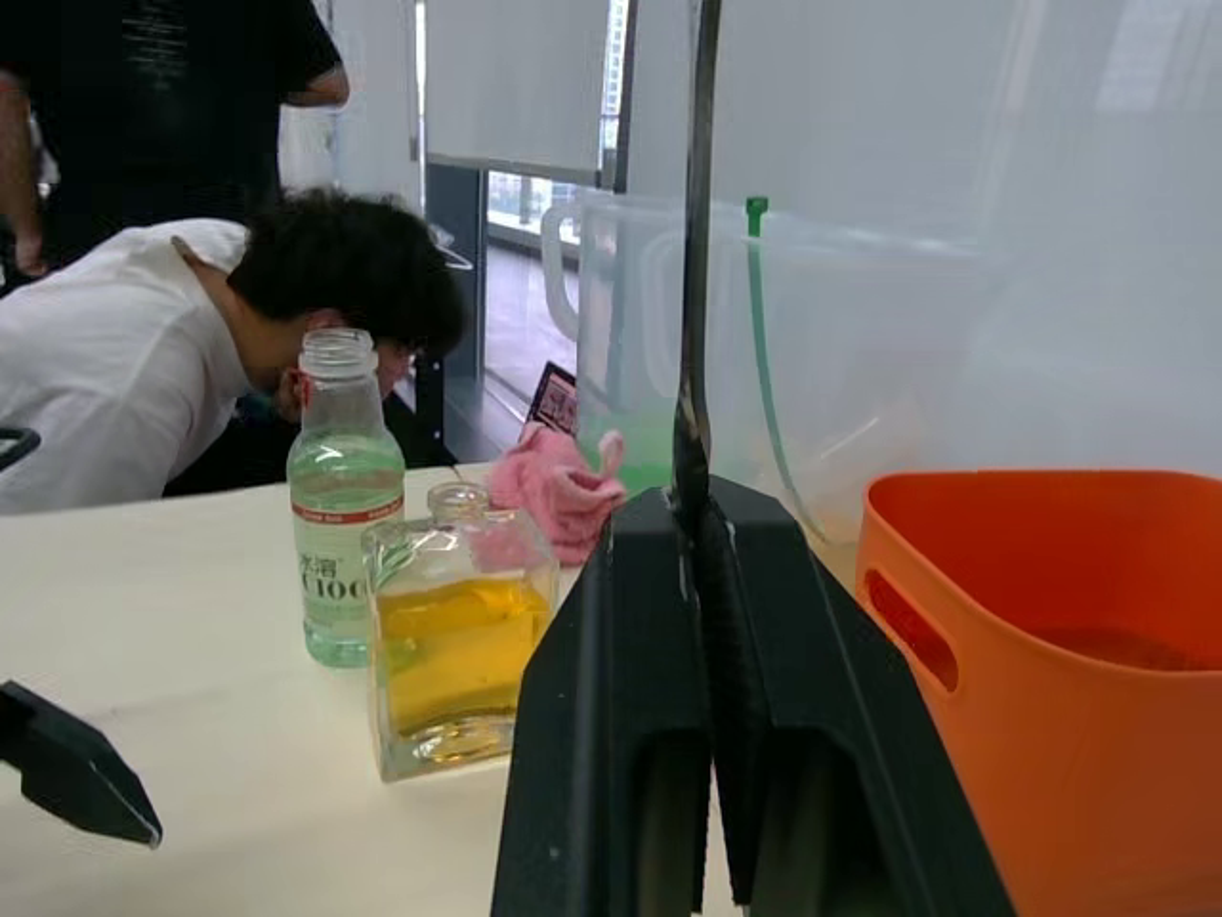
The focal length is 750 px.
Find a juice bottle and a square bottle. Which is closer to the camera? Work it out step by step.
Juice bottle: pixel (342, 501), depth: about 42.0 cm
Square bottle: pixel (457, 631), depth: about 36.7 cm
Depths: 36.7 < 42.0
Answer: square bottle
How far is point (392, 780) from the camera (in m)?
0.37
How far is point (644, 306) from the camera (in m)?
0.60
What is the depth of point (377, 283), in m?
0.81
